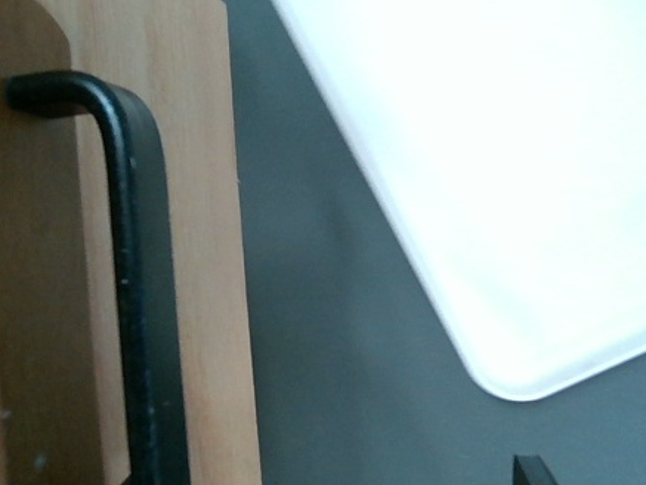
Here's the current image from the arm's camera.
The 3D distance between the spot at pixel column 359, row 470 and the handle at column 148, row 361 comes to 320 millimetres.
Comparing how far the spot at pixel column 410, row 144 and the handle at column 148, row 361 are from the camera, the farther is the spot at pixel column 410, row 144.
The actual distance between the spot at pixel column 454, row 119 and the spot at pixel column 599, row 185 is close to 102 millimetres.
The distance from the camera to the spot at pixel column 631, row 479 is 336 millimetres.
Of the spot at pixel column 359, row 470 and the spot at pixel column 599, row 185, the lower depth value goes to the spot at pixel column 599, row 185.
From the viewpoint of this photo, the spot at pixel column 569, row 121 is 348 millimetres away.
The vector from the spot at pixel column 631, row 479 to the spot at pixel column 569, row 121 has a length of 230 millimetres.
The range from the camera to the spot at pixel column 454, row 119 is 374 millimetres.
